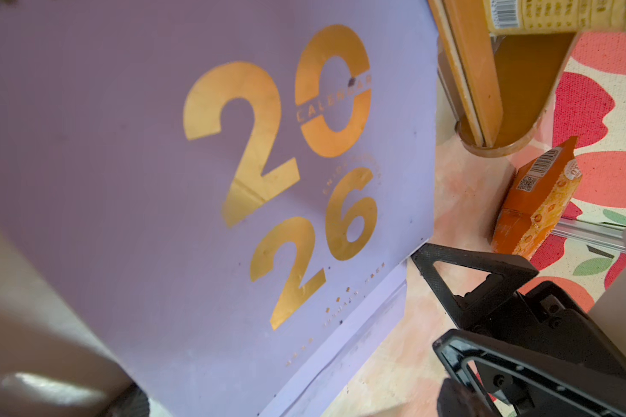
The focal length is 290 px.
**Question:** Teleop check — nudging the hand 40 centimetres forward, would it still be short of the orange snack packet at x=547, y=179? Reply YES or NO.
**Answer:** NO

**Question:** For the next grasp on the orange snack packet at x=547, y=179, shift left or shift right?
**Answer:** Right

